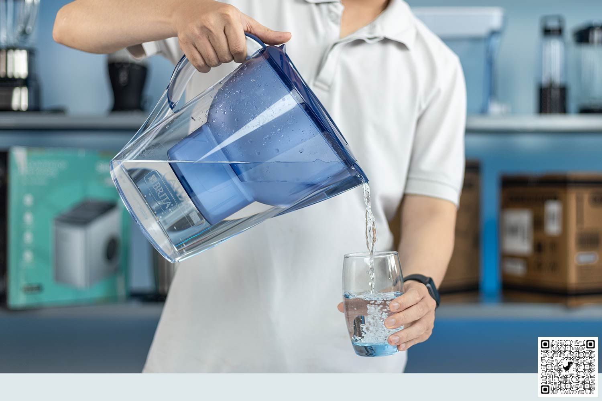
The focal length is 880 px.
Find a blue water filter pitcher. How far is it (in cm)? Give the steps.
Position in the image: (232, 154)
Edge pixels: (124, 201), (326, 113)
Size in pixels = √((326 − 124)² + (201 − 113)²) = 220 px
Real size ≈ 26.3 cm
Distance = focal length × real size ÷ size in pixels = 880 × 26.3 ÷ 220 = 105.2 cm
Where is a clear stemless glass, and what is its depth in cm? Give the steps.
Position in the image: (370, 300)
Edge pixels: (369, 355), (375, 252)
Size in pixels = √((375 − 369)² + (355 − 252)²) = 103 px
Real size ≈ 12.5 cm
Distance = focal length × real size ÷ size in pixels = 880 × 12.5 ÷ 103 = 106.8 cm
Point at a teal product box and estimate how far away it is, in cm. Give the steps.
Position in the image: (64, 229)
Edge pixels: (56, 148), (72, 303)
Size in pixels = √((72 − 56)² + (303 − 148)²) = 156 px
Real size ≈ 33.3 cm
Distance = focal length × real size ÷ size in pixels = 880 × 33.3 ÷ 156 = 187.8 cm
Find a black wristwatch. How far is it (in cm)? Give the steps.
Position in the image: (428, 285)
Edge pixels: (410, 274), (440, 298)
Size in pixels = √((440 − 410)² + (298 − 274)²) = 38 px
Real size ≈ 5.3 cm
Distance = focal length × real size ÷ size in pixels = 880 × 5.3 ÷ 38 = 122.7 cm
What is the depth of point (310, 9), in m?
1.305
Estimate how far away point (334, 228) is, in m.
1.310
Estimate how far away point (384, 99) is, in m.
1.310
